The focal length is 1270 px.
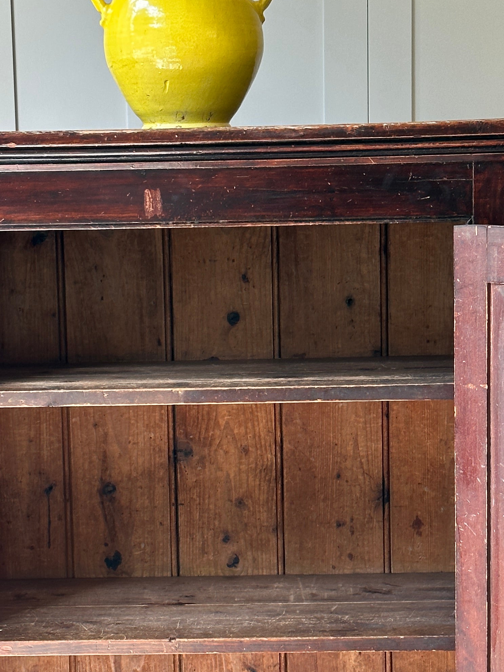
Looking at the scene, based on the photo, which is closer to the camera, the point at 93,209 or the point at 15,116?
the point at 93,209

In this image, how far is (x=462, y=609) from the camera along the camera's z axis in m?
1.75

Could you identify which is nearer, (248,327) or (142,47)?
(142,47)

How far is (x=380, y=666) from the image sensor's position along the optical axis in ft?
7.15

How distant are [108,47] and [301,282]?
53cm

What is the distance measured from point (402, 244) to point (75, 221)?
2.12 feet

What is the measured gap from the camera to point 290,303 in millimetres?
2203

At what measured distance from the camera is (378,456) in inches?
86.4

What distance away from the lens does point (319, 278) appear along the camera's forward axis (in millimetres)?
2201

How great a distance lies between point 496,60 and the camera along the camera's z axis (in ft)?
7.59

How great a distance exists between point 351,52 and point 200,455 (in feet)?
2.52

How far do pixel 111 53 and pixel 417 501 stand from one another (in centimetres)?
91

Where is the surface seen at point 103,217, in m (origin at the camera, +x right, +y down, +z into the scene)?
(-0.21, -0.17, 1.80)

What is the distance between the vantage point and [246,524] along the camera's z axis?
7.23 ft

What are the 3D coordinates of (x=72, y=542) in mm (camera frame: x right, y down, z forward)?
(-318, 365, 2219)

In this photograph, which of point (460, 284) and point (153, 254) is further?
point (153, 254)

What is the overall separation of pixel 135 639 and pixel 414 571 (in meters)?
0.59

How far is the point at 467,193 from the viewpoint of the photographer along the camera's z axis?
179cm

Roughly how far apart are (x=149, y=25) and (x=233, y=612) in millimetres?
889

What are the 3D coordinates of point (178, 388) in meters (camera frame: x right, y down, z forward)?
(-0.10, 0.08, 1.80)

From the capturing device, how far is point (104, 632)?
1866 mm
